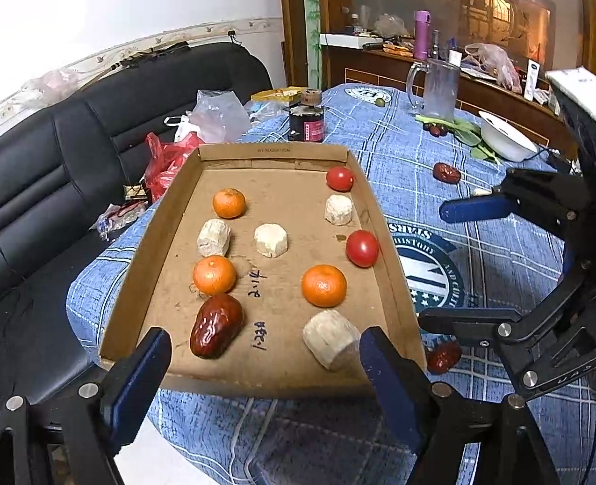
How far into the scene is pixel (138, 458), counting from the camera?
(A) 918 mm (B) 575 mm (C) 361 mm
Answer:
B
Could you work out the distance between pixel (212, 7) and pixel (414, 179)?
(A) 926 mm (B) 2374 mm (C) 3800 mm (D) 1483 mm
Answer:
D
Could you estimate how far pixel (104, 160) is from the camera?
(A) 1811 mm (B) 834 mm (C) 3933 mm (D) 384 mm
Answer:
B
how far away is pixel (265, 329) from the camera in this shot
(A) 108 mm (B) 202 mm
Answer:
B
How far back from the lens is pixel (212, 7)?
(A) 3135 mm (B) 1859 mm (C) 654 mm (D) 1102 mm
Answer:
D
